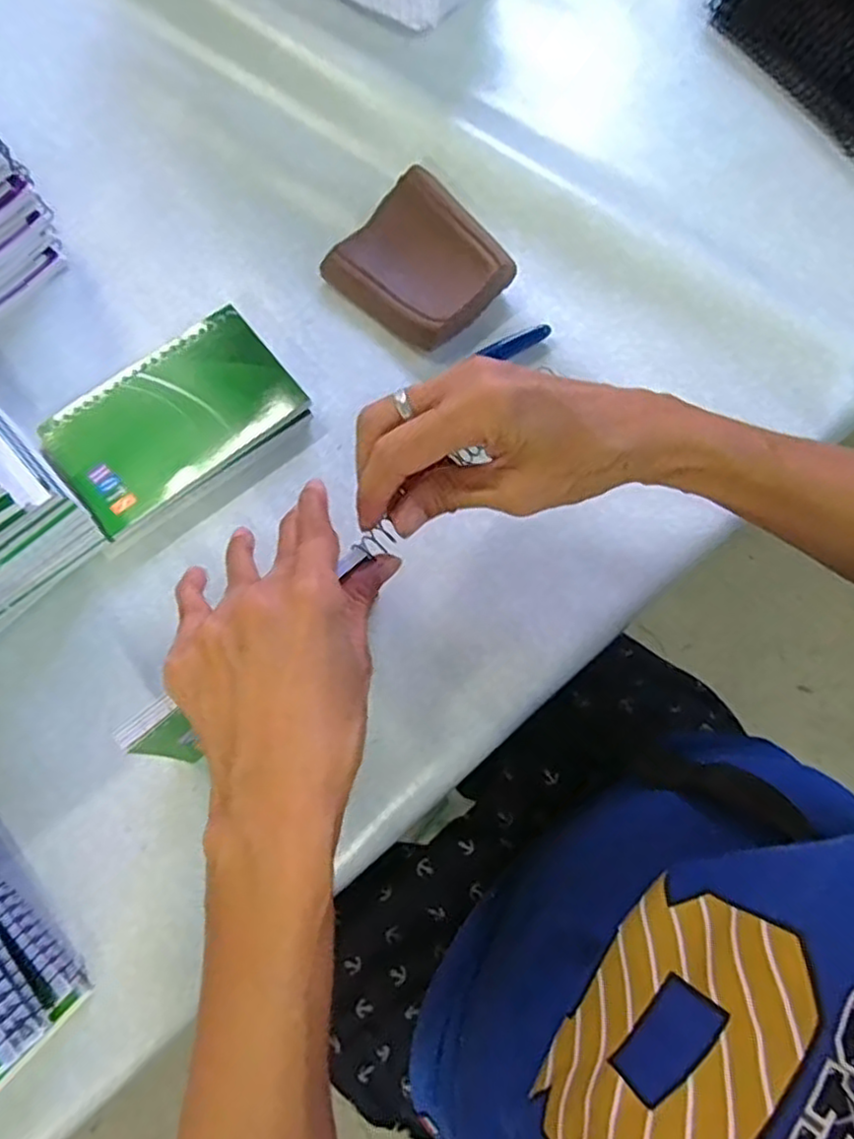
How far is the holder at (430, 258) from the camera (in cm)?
42.2
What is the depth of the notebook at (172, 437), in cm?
39.7
